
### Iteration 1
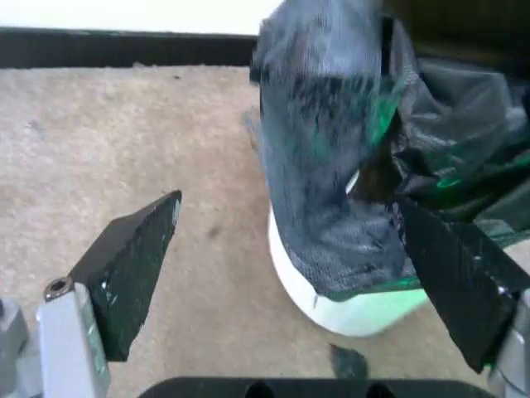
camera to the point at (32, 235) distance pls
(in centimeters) 32.9 centimeters
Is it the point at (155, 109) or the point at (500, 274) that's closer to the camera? The point at (500, 274)
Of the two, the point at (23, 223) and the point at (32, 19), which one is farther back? The point at (32, 19)

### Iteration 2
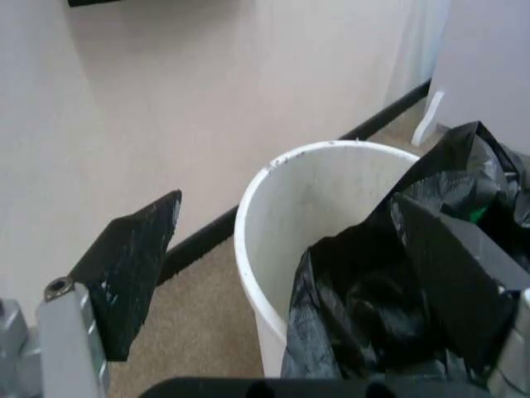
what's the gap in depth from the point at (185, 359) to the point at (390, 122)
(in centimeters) 50.0 centimeters
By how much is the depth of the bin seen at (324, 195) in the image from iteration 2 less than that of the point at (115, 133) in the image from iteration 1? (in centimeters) 6.1 centimeters
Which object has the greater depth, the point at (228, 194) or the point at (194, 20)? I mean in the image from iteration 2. The point at (228, 194)
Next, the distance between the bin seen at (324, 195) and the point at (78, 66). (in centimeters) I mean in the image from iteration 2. 34.9 centimeters
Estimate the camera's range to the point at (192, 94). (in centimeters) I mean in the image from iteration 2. 46.5 centimeters
